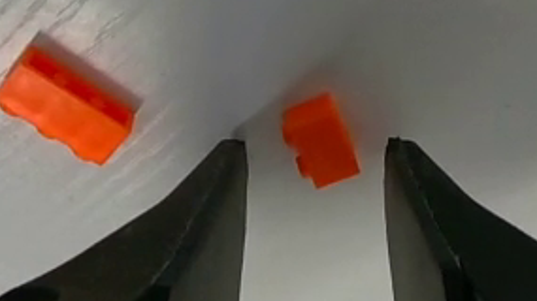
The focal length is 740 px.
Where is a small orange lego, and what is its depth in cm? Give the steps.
Location: (315, 128)
Endpoints: (301, 104), (337, 180)
Apparent size = sqrt((337 - 301)**2 + (180 - 104)**2) = 84 px
Actual size ~ 1.7 cm
Distance from the camera = focal length * actual size / apparent size = 740 * 1.7 / 84 = 15.0 cm
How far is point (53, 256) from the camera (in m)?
0.156
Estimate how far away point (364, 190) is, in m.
0.158
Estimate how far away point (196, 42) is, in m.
0.140
